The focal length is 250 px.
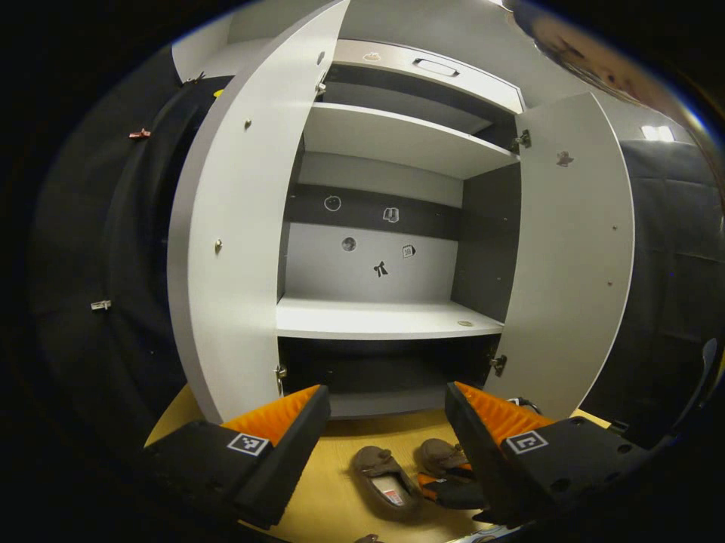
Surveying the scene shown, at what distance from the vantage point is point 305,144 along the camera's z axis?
548 millimetres

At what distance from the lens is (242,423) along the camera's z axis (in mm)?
86

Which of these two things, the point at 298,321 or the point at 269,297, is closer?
the point at 269,297

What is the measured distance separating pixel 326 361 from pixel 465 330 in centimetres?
37.4

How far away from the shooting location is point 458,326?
0.452 m

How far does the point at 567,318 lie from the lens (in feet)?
0.961

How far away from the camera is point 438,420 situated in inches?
19.62

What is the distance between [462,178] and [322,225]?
1.519ft

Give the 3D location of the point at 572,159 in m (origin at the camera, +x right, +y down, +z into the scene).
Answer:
(0.386, -0.248, 0.272)

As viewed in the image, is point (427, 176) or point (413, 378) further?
point (427, 176)

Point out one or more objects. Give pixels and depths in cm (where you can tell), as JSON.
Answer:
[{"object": "white shelf", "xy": [379, 320], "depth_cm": 46.1}, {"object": "slippers", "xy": [384, 483]}]

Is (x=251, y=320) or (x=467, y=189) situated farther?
(x=467, y=189)

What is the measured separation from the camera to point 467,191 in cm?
65.7

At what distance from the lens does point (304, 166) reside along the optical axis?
600mm

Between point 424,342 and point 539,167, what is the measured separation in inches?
25.04

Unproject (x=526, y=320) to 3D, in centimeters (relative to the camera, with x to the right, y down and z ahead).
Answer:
(32.4, 11.2, 39.0)

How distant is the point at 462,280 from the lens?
65.8cm

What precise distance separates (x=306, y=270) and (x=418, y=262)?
0.316 metres
